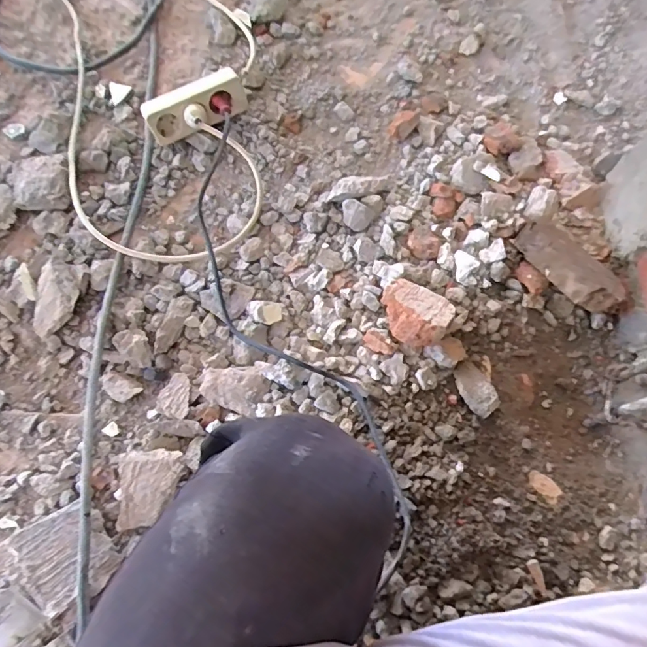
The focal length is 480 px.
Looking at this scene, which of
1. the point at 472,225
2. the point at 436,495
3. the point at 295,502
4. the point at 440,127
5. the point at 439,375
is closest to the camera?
the point at 295,502

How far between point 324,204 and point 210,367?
304mm

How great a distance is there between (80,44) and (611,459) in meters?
1.09

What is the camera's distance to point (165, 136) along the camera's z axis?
0.75 meters

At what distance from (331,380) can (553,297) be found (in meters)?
0.34

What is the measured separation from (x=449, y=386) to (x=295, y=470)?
0.42 meters

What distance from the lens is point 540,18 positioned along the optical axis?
911 millimetres

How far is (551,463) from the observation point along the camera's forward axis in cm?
64.5

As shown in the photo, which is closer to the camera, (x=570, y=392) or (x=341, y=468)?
(x=341, y=468)

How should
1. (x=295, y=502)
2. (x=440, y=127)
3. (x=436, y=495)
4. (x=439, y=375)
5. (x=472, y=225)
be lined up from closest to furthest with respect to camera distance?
(x=295, y=502)
(x=436, y=495)
(x=439, y=375)
(x=472, y=225)
(x=440, y=127)

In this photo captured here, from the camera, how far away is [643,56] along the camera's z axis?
0.87 meters

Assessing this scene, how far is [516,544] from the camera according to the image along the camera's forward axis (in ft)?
1.88

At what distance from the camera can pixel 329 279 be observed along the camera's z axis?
2.252 ft

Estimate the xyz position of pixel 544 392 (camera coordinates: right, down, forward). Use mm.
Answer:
(316, 99, 688)

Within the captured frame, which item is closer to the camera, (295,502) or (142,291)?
(295,502)

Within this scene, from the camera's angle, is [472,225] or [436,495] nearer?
[436,495]

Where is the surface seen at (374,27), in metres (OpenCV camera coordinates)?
(0.093, -0.545, 0.886)

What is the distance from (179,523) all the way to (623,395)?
60.8 cm

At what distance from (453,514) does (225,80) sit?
0.68 m

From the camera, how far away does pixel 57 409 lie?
2.140ft

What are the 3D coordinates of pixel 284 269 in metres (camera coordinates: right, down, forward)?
(-0.057, -0.079, 0.703)

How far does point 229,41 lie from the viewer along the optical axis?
0.84m

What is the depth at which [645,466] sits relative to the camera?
0.63 m
